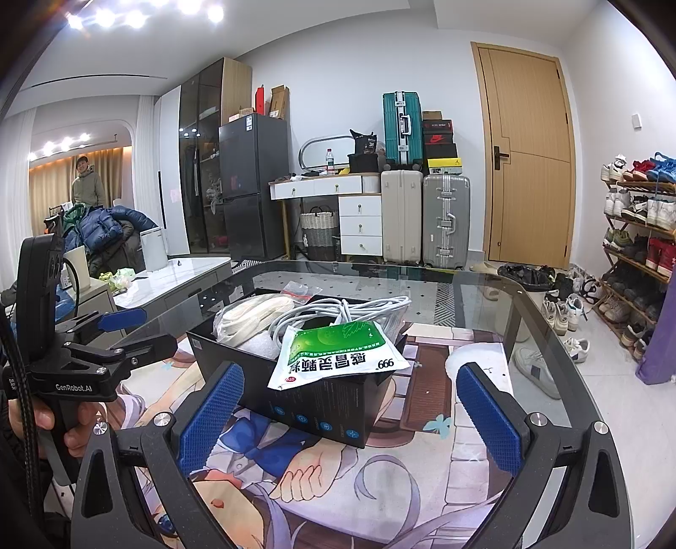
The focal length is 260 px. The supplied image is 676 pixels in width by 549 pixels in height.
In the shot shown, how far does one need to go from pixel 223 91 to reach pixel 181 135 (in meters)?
0.804

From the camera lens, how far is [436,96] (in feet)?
5.609

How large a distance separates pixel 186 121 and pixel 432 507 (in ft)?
11.658

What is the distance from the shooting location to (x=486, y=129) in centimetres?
169.1

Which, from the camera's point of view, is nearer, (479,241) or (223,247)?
(479,241)

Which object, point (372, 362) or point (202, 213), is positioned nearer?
point (372, 362)

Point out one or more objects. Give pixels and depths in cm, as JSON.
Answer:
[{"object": "black box", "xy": [321, 406], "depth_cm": 17.3}]

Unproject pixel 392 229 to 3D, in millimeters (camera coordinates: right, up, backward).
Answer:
(313, 481, -1901)

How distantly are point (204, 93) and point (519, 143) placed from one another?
10.649 feet

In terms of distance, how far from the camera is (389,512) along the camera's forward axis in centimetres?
12.5

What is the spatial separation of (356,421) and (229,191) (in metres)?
2.617

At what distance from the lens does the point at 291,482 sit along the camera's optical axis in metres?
0.149

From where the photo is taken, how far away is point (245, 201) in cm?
218.8

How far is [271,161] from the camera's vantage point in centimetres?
213.9

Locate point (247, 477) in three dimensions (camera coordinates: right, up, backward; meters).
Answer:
(-0.078, -0.140, -0.149)

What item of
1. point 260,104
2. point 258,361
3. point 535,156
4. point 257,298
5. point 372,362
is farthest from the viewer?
point 260,104

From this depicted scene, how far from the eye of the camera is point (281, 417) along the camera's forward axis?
20.1 centimetres

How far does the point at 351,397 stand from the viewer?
0.517 ft
